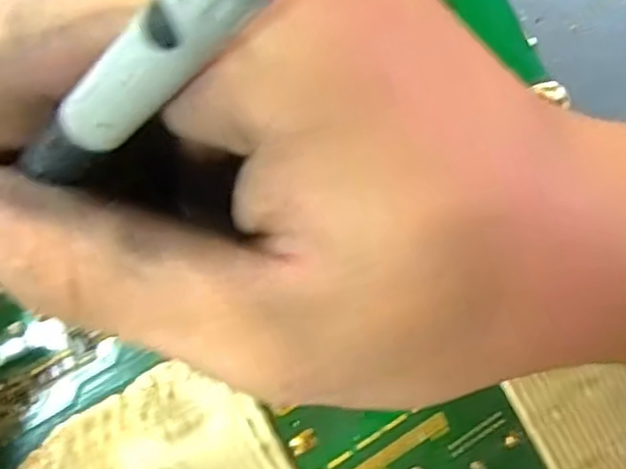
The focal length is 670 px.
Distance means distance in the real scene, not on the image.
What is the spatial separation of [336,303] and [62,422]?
8.4 cm

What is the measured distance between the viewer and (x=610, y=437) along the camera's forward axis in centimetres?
17.1

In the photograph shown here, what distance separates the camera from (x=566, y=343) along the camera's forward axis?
11.2 centimetres

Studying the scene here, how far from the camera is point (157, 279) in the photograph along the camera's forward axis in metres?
0.100

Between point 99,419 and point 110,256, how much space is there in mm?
69

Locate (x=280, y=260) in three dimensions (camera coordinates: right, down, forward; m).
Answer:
(-0.004, 0.003, 0.101)

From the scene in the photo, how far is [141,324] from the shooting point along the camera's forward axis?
0.334ft

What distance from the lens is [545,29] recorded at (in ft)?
0.757

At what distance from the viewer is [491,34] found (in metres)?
0.164

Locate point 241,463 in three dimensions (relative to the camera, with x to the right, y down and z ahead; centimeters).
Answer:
(-1.5, 5.0, 16.0)

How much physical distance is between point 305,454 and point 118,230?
0.087 m

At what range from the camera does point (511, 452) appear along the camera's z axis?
0.170 meters

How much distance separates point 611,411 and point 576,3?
0.145 meters

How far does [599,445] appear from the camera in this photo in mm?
171

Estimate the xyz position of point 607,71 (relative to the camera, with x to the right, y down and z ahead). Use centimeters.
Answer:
(10.6, -5.9, 22.7)

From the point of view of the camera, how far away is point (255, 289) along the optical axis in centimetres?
10.0

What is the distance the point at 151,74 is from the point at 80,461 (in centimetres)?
9.7
